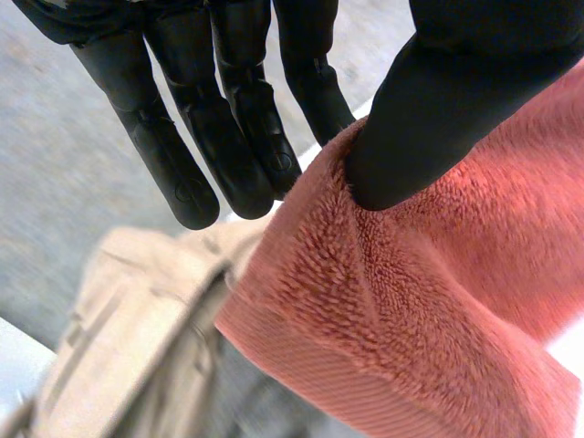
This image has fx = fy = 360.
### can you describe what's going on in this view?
a black robotic hand is at the top of the view, with its thumb against a coral-red fuzzy cloth. below and to the left there's some blurry beige fabric, and the surface behind is a speckled grey.

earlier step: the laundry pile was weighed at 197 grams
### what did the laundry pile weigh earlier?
197 grams

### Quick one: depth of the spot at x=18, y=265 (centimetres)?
The spot at x=18, y=265 sits about 59.3 cm away.

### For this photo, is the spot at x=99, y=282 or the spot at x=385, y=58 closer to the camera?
The spot at x=99, y=282 is closer to the camera.

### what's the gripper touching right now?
a reddish terry cloth

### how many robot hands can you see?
just one

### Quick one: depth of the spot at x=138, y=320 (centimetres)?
It's 24.9 cm away.

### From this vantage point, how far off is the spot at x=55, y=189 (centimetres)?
Its depth is about 58.4 cm.

